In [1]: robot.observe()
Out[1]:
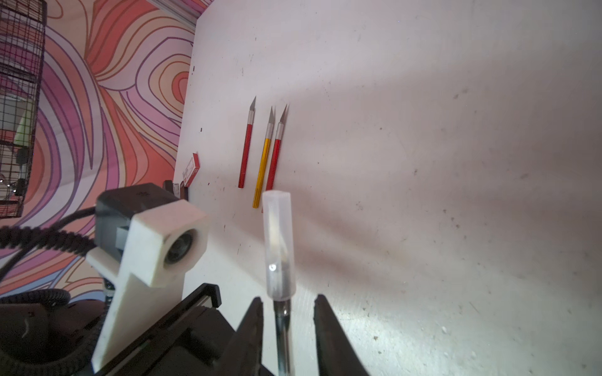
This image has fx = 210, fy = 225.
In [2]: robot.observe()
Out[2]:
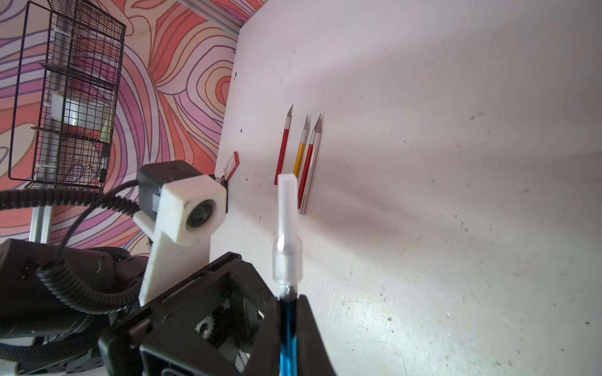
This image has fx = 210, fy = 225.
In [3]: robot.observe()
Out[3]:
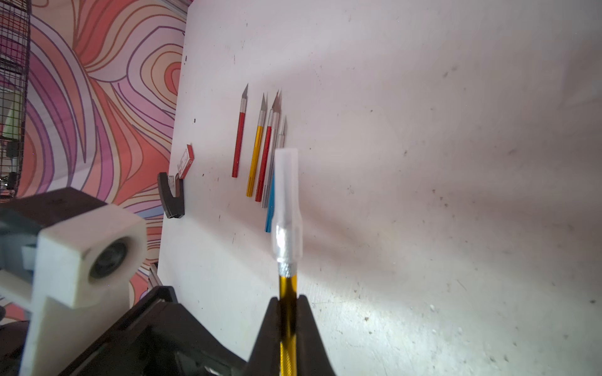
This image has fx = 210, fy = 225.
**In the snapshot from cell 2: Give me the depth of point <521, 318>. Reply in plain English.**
Estimated at 5.7 inches.

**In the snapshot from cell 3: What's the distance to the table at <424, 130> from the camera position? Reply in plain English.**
About 6.2 inches.

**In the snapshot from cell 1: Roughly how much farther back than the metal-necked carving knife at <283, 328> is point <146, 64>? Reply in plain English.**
Close to 18.6 inches.

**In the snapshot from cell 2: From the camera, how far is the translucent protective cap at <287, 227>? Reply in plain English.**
It's 3.4 inches away.

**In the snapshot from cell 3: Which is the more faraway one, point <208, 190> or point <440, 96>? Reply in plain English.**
Point <208, 190> sits farther back.

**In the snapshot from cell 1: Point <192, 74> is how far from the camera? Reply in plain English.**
Point <192, 74> sits about 22.1 inches away.

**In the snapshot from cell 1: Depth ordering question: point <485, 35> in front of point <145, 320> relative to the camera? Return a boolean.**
False

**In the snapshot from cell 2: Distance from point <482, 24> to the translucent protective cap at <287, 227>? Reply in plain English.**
Estimated: 9.5 inches.

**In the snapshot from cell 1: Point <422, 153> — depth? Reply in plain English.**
I'd say 6.5 inches.

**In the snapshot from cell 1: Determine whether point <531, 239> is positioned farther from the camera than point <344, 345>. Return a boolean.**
True

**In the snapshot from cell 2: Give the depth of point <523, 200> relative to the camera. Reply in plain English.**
Looks like 5.9 inches.

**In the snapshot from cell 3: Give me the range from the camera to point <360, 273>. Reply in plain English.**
Somewhere near 7.2 inches.

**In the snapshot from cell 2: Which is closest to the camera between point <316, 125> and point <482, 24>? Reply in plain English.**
Point <482, 24> is the nearer one.

